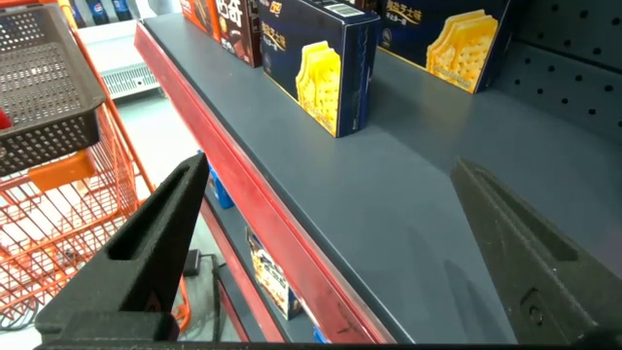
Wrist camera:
Between the surface at [541, 122] and the surface at [412, 328], which is at greater depth? Return JSON.
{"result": "surface at [541, 122]"}

Between the surface at [434, 81] and the surface at [552, 310], which is at greater depth? Return JSON.
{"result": "surface at [434, 81]"}

Between the surface at [585, 298] and the surface at [300, 32], which is at greater depth? Return JSON.
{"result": "surface at [300, 32]"}

how far away is the surface at [430, 102] from the camera in this shot
Give it in centimeters. Return JSON.
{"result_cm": 39}

How far from the surface at [434, 81] is the surface at [300, 32]? Give it in centimeters. Return JSON.
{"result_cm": 20}

If you stretched a string from the surface at [585, 298] straight to the surface at [412, 328], how long would it be? Give it in centimeters. Return JSON.
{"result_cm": 16}

Work out how far the surface at [430, 102] is from the surface at [541, 122]. Give it in centimeters. Return JSON.
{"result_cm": 12}

